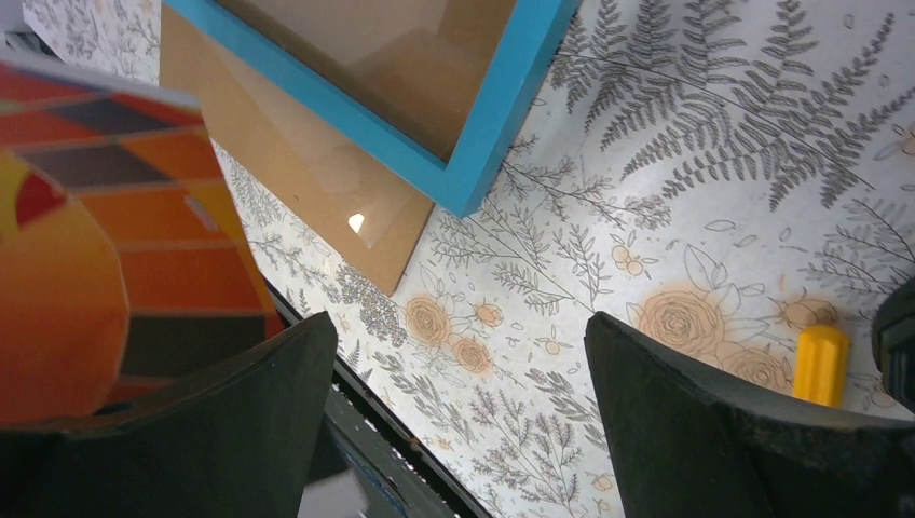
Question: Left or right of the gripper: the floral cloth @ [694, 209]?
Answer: Right.

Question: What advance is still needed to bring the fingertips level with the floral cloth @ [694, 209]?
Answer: The floral cloth @ [694, 209]: 0.082 meters.

